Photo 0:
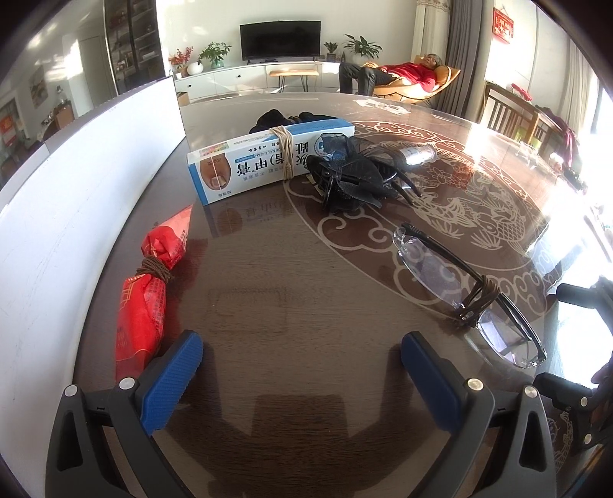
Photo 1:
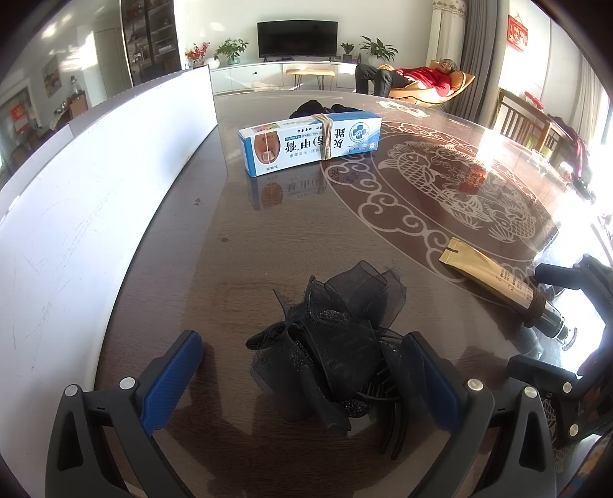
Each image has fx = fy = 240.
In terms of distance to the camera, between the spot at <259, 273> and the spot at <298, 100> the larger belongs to the spot at <298, 100>.
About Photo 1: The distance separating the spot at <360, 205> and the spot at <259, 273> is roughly 0.100 metres.
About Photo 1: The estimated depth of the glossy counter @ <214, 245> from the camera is 0.163 metres.
